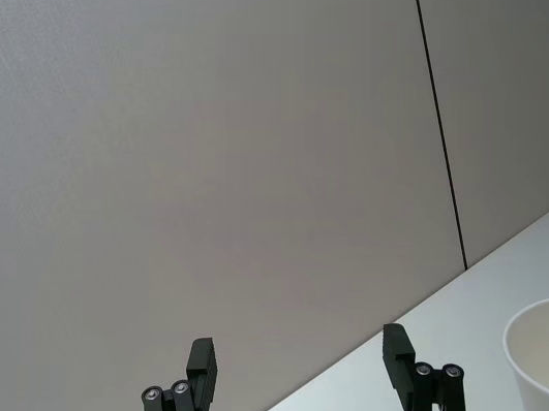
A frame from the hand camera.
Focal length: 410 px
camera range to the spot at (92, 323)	0.299m
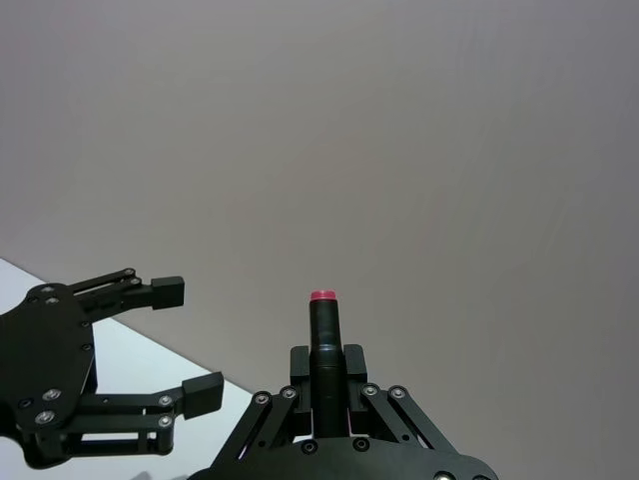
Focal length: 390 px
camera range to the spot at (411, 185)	0.322m
